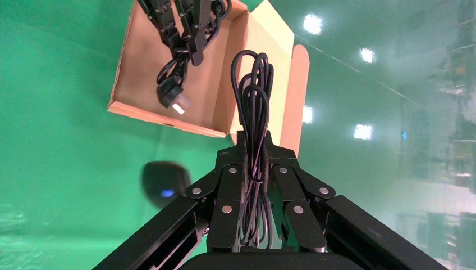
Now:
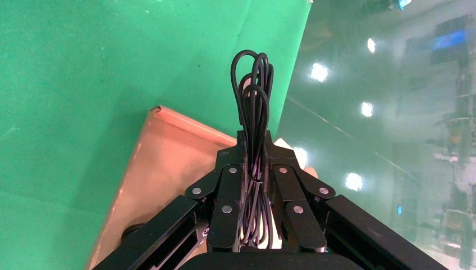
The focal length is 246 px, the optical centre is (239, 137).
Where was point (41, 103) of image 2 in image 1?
out of view
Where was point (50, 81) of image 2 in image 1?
out of view
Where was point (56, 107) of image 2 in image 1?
out of view
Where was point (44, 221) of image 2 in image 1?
[71, 60]
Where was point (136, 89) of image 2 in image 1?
out of view
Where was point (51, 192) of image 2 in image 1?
[71, 37]
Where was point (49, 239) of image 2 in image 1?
[78, 76]
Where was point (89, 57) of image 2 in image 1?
out of view
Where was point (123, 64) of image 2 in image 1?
out of view
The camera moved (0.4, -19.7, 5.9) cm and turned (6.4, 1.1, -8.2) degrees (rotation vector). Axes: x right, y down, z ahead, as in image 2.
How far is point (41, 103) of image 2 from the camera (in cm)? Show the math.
Match in image 1: out of view, so can't triangulate
Depth by eye ≈ 28.6 cm
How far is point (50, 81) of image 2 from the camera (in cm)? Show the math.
Match in image 1: out of view, so can't triangulate
Depth by eye ≈ 29.3 cm
